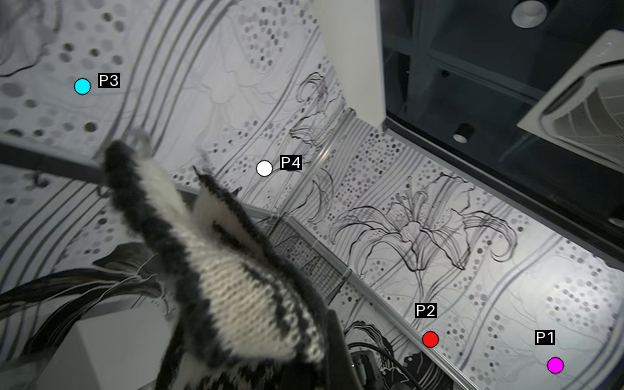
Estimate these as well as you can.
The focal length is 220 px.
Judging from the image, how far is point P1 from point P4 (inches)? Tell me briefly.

Just about 40.4 inches.

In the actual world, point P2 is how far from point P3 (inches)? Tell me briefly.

approx 40.0 inches

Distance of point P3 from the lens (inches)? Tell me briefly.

Depth: 12.1 inches.

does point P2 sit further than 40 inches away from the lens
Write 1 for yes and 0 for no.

0

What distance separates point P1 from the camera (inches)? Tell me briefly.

25.2 inches from the camera.

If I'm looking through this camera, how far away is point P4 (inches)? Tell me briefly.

It's about 27.4 inches away.

